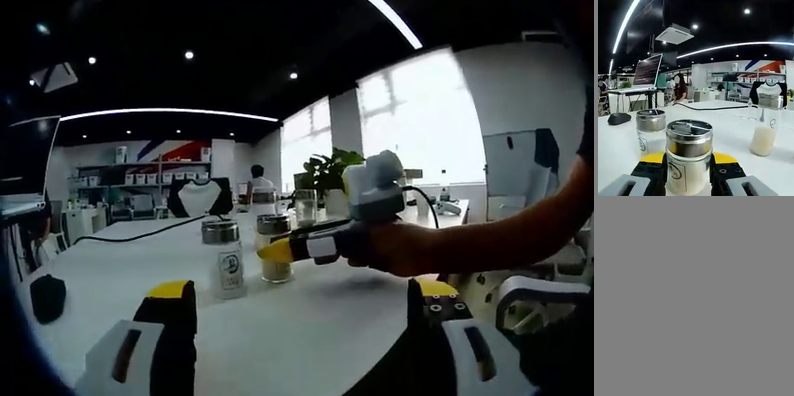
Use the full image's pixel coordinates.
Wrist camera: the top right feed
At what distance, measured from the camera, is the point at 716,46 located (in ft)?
12.400

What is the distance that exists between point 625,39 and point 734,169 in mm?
4641

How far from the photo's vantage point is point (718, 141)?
0.777ft

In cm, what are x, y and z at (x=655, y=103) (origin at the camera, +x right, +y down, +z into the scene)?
(-77.0, 9.7, 188.4)

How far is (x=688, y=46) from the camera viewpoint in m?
4.393

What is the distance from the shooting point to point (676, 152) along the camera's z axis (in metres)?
0.082

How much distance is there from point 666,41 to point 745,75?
12.557ft

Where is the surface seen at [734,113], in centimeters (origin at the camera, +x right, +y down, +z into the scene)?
(20.9, 8.1, 54.0)

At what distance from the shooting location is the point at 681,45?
431.4cm

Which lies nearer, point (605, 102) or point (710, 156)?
point (710, 156)

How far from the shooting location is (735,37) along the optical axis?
3.358m

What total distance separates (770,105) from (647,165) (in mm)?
197

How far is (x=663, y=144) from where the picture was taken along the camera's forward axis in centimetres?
13.4

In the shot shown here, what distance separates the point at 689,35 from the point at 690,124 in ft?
10.863

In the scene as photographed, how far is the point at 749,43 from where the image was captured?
9.882 ft

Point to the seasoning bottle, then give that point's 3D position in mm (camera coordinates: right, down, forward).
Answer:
(688,158), at (-6, 52, 79)

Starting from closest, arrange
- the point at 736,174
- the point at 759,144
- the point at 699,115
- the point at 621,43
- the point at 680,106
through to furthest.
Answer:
the point at 736,174 < the point at 759,144 < the point at 699,115 < the point at 680,106 < the point at 621,43

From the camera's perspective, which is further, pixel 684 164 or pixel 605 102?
pixel 605 102
